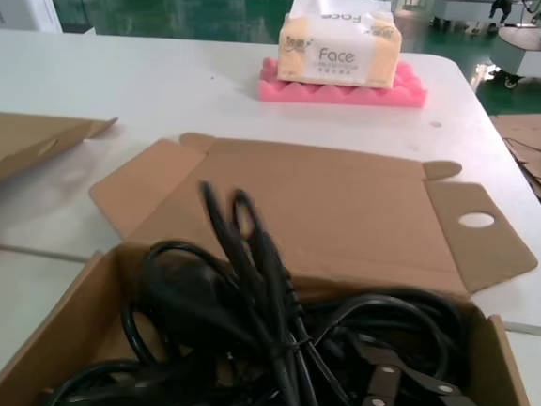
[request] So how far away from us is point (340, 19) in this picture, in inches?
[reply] 18.7
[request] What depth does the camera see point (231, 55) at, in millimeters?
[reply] 662
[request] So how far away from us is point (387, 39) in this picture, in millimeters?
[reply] 458
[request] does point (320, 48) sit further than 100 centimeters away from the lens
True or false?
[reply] false
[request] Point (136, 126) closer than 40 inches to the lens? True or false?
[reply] true
